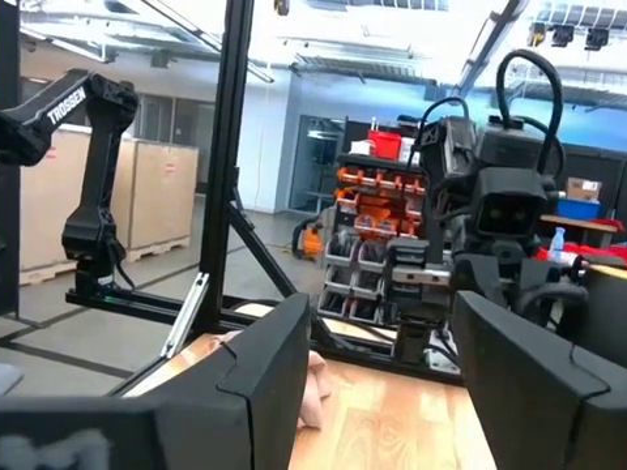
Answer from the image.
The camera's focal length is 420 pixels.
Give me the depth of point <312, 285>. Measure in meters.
3.6 m.
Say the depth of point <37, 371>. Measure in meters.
2.2 m.
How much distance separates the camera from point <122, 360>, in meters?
2.4 m.
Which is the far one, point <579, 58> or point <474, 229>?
Farther: point <579, 58>
